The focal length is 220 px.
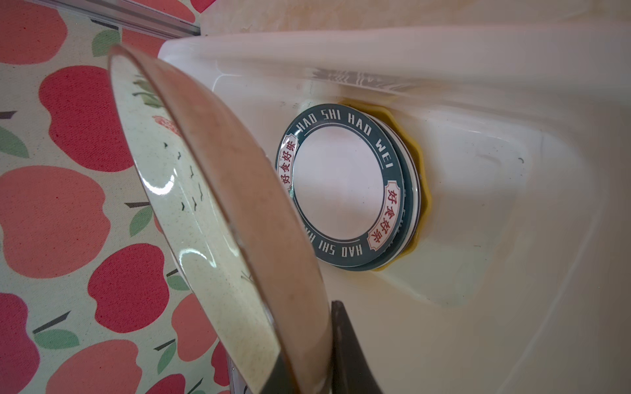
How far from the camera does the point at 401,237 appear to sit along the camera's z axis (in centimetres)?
22.3

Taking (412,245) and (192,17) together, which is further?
(192,17)

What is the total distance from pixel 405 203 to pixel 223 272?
17.0 cm

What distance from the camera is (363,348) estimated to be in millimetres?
336

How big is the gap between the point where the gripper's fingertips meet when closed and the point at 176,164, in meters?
0.13

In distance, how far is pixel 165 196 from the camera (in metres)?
0.17

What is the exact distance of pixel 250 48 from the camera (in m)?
0.12

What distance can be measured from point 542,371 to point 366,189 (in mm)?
224

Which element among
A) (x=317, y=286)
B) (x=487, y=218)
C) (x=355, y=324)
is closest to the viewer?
(x=317, y=286)

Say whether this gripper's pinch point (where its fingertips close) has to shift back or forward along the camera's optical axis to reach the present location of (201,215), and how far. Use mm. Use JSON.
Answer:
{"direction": "forward", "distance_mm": 71}

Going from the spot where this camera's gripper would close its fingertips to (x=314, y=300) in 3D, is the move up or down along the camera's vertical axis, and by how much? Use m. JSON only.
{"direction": "up", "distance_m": 0.018}

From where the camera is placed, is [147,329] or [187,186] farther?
[147,329]

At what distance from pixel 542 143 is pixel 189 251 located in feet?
0.98

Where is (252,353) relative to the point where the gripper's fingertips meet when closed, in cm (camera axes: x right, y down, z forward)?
(-4.6, 6.0, 6.2)

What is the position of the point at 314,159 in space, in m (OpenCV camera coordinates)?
(-0.005, -0.034, 0.278)

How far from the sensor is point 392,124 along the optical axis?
0.755ft

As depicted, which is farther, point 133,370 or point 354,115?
point 133,370

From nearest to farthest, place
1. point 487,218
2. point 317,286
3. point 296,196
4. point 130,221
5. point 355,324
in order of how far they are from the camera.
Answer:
point 317,286 < point 487,218 < point 296,196 < point 355,324 < point 130,221

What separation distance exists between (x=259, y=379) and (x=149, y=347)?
57.5cm

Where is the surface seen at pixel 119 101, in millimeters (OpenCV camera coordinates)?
(-115, -46, 126)

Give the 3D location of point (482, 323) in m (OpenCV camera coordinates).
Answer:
(0.170, 0.132, 0.229)

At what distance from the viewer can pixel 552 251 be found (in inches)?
7.34

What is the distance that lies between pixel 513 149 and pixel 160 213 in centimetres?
29.7

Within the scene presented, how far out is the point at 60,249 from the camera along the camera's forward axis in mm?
403

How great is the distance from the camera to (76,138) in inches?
16.11

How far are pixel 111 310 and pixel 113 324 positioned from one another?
0.03m

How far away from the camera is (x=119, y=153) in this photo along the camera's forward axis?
0.46 meters
